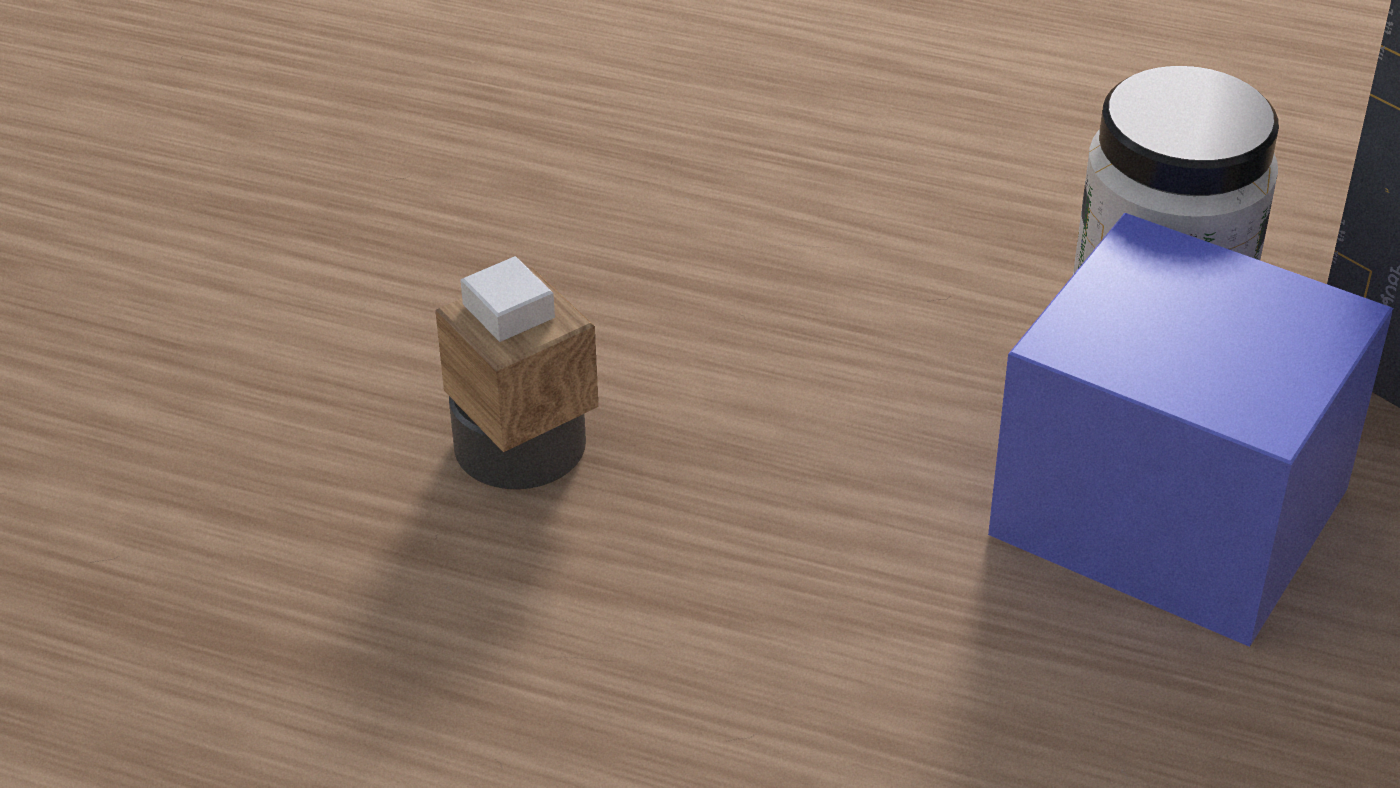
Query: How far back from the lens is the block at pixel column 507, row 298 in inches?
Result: 29.8 inches
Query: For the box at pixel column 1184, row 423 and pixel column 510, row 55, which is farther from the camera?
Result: Pixel column 510, row 55
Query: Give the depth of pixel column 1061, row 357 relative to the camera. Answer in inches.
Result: 28.5 inches
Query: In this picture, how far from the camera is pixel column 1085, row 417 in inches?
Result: 28.5 inches
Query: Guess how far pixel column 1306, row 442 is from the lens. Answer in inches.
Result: 27.4 inches
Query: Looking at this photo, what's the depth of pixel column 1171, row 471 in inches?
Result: 28.3 inches
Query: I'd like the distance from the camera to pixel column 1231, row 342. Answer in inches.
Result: 28.7 inches
